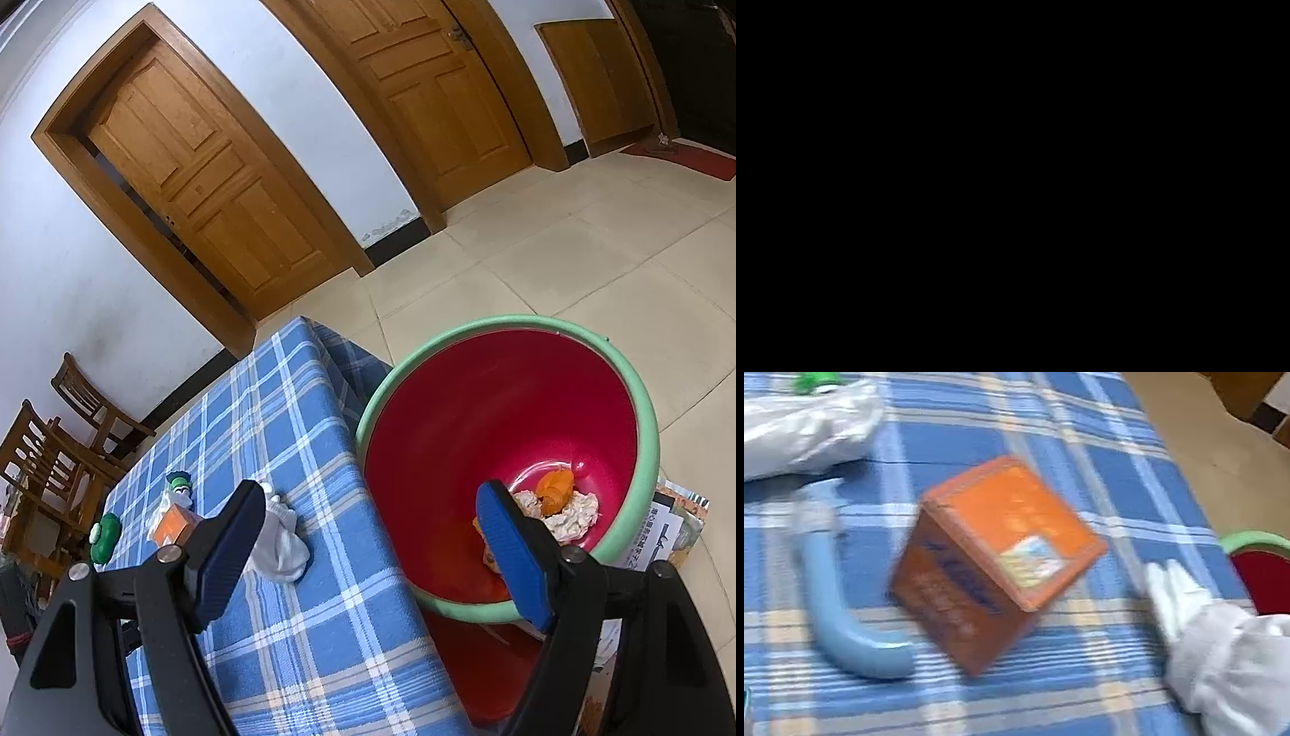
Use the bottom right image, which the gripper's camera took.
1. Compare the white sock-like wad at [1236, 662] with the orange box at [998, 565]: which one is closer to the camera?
The orange box.
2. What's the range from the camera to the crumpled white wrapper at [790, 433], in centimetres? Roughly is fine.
~17 centimetres.
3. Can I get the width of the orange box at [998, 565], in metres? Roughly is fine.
~0.06 metres.
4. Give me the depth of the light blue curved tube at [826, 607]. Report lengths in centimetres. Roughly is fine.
~15 centimetres.
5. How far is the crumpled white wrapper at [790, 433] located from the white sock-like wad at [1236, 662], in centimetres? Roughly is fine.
~18 centimetres.
